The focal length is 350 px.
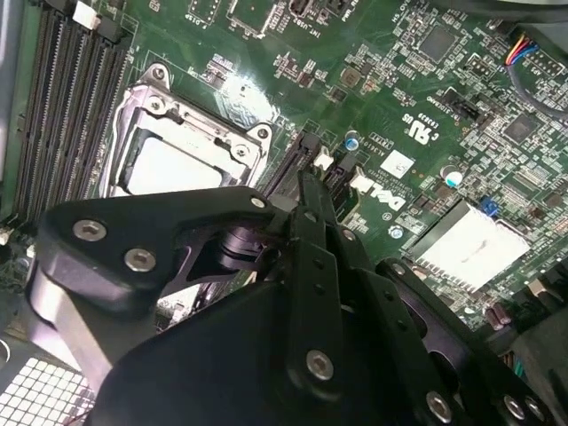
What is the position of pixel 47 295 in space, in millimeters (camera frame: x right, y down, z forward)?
(-48, 17, 72)

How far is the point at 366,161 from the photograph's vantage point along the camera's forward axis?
0.180 metres

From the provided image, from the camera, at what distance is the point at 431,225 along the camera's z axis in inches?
7.76

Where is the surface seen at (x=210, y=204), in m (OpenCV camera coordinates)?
(-0.021, -0.002, 0.105)

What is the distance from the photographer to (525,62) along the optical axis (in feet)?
0.487

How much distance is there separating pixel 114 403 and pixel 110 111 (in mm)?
159

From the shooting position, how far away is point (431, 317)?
0.106 meters

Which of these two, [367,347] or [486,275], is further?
[486,275]

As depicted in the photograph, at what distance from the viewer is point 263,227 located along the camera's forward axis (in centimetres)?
12.1

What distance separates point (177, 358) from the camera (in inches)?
2.43

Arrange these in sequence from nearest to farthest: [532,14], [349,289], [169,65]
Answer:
[349,289] < [532,14] < [169,65]

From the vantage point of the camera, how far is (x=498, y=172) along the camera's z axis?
6.95 inches

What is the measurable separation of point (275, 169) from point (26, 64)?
129mm

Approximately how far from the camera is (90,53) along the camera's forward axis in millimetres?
158

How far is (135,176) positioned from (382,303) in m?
0.149

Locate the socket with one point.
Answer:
(178, 160)

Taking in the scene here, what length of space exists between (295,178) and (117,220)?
0.385ft

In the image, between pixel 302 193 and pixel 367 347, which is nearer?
pixel 367 347
